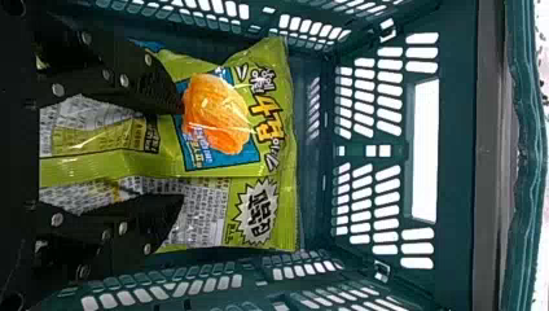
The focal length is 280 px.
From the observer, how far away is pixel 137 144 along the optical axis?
0.191 meters

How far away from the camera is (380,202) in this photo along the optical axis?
0.209 meters

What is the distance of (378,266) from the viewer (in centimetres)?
20.7

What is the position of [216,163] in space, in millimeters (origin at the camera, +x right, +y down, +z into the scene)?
(-42, 7, 204)

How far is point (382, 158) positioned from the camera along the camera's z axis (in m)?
0.208

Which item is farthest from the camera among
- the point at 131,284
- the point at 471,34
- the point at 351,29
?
the point at 351,29

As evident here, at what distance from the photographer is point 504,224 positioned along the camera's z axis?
133mm

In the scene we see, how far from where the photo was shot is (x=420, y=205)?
176 mm

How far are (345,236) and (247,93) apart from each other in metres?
0.147

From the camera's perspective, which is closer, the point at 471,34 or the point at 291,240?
the point at 471,34

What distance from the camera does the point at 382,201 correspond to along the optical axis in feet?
0.678

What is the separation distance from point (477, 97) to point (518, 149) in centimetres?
3.1

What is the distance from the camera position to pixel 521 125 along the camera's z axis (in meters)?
0.125

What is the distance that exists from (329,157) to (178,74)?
15.0 centimetres

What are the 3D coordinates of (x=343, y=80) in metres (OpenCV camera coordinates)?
(0.062, -0.066, 0.251)

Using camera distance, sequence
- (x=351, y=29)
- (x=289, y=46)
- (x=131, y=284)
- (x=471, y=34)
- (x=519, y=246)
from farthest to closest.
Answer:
(x=289, y=46) > (x=351, y=29) > (x=131, y=284) > (x=471, y=34) > (x=519, y=246)

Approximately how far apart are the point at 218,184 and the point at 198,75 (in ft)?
0.263

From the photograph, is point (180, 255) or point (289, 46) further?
point (289, 46)

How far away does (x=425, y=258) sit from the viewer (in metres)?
0.171

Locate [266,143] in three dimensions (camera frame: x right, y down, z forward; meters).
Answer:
(-0.006, -0.008, 0.213)

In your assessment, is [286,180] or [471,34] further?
[286,180]

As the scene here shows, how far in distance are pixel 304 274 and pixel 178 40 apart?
0.670 feet

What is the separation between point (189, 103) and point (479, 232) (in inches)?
7.45
